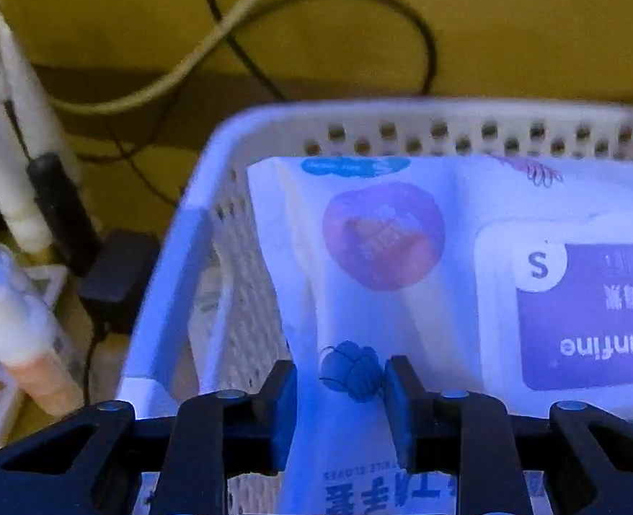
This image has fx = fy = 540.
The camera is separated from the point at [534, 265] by 6.7 inches.
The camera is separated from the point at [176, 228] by 7.4 inches.
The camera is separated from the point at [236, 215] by 8.9 inches.
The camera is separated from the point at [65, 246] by 15.1 inches.
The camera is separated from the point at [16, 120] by 13.5 inches.
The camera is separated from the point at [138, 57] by 17.1 inches.
